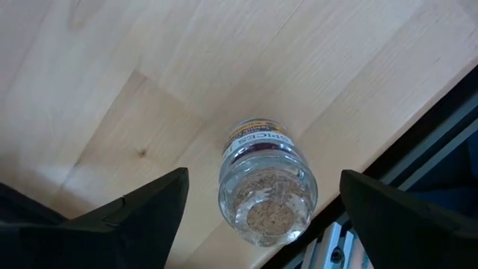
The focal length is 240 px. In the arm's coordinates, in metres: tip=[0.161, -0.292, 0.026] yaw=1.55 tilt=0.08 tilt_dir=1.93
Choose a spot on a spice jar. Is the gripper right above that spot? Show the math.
Spice jar: pixel (267, 185)
Where the gripper would land: (263, 178)
Gap right in the image ≈ -0.003 m
Gap up in the image ≈ 0.010 m, ignoring height (the point only appears below the landing spot because of the viewpoint)
Image right, in the arm's axes = (cos(yaw), sin(yaw)) = (cos(1.55), sin(1.55)) = (0.021, 1.000)
Image up, in the arm's axes = (-sin(yaw), cos(yaw)) = (-1.000, 0.021)
Move = gap right × image right + gap up × image up = -0.003 × (0.021, 1.000) + 0.010 × (-1.000, 0.021) = (-0.010, -0.003) m
Target = tip + move = (0.161, -0.292) + (-0.010, -0.003) = (0.151, -0.295) m
Distance to move = √((-0.010)² + (-0.003)²) = 0.010 m
Lined up (within 0.02 m)? 0.010 < 0.02, so yes
